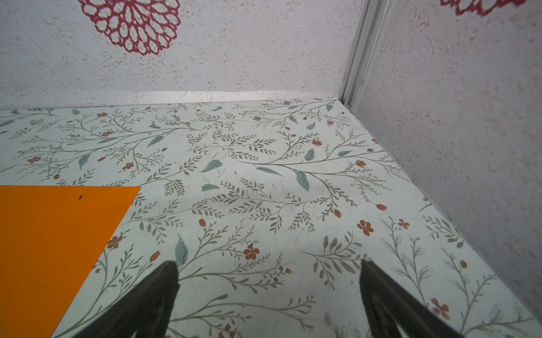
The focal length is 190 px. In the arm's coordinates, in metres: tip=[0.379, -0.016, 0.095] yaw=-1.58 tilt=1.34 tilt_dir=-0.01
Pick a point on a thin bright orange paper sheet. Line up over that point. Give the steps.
Thin bright orange paper sheet: at (59, 222)
Going straight down, the gripper lands at: (267, 320)
Offset right in the image ≈ -0.225 m
Offset up in the image ≈ 0.081 m
Image right, in the arm's axes = (cos(yaw), sin(yaw)) = (cos(-1.58), sin(-1.58)) = (-0.009, -1.000)
Image up, in the arm's axes = (-sin(yaw), cos(yaw)) = (1.000, -0.009)
Move = offset right × image right + offset up × image up = -0.225 × (-0.009, -1.000) + 0.081 × (1.000, -0.009) = (0.083, 0.224) m
New position = tip + move = (0.379, -0.016) + (0.083, 0.224) = (0.462, 0.208) m
Distance to move = √(0.083² + 0.224²) = 0.239 m
Lined up before the move (within 0.02 m)? 0.239 ≥ 0.02, so no
